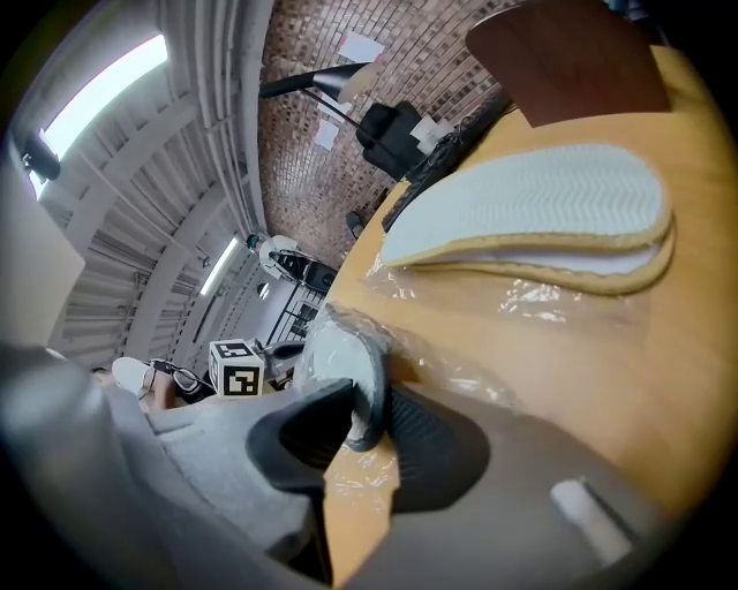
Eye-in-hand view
Comparing how far the spot at pixel <251, 352> and the spot at pixel <407, 292> are from the camera, the farther is the spot at pixel <251, 352>.
Out of the spot at pixel <216, 251> and the spot at pixel <271, 322>, closest to the camera is the spot at pixel <216, 251>.
Of the spot at pixel <254, 314> and the spot at pixel <495, 193>, the more distant from the viewpoint is the spot at pixel <254, 314>.
